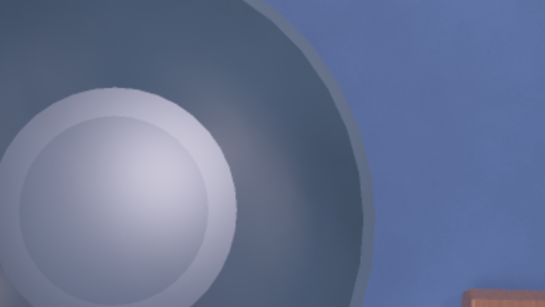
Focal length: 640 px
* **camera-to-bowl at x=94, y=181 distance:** 18.6 centimeters.
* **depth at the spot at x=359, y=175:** 16.3 centimeters.
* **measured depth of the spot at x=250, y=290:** 18.5 centimeters.
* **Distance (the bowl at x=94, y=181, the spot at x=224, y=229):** 4.1 centimeters.
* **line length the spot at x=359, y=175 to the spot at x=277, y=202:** 3.1 centimeters.
